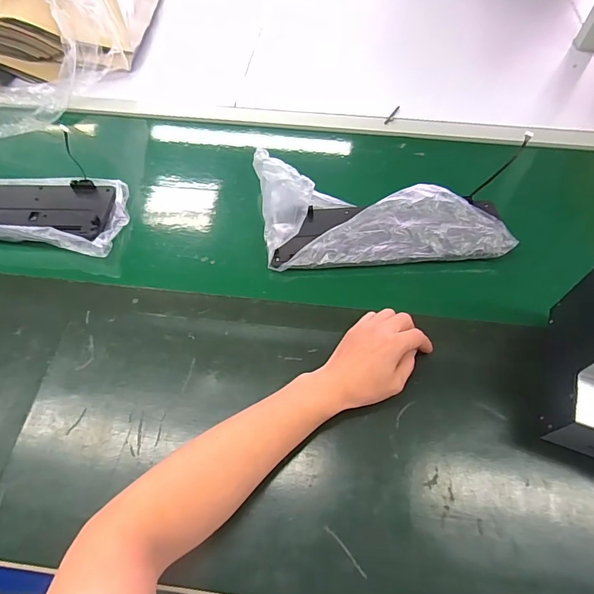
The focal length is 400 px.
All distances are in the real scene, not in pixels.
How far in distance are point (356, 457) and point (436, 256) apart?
30.9 centimetres

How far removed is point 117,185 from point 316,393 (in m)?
0.486

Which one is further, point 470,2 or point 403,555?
point 470,2

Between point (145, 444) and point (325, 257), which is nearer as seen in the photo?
point (145, 444)

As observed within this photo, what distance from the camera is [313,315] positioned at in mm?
556

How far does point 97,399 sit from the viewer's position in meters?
0.498

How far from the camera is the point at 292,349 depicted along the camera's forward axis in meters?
0.527

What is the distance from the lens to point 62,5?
2.161 feet

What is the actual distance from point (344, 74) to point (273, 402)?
81.7 cm

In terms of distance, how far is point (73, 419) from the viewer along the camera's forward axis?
483mm

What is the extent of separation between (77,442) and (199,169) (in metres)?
0.476

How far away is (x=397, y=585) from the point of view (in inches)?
15.53

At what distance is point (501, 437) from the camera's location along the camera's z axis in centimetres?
47.0

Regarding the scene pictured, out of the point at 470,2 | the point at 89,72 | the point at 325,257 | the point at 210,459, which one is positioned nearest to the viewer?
the point at 210,459

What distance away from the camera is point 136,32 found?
89.5cm

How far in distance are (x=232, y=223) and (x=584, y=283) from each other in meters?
0.483

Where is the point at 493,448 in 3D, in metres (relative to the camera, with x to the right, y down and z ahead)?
(0.228, 0.176, 0.462)

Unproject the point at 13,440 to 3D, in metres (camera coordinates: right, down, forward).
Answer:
(-0.332, 0.168, 0.472)

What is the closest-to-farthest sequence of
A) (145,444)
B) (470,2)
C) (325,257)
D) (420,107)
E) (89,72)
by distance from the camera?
(145,444), (325,257), (89,72), (420,107), (470,2)

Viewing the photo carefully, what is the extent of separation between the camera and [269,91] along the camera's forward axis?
0.861 meters

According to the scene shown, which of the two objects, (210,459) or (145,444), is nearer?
(210,459)

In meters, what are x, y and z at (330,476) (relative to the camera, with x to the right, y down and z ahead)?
(0.037, 0.201, 0.449)

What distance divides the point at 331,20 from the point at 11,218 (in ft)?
3.227
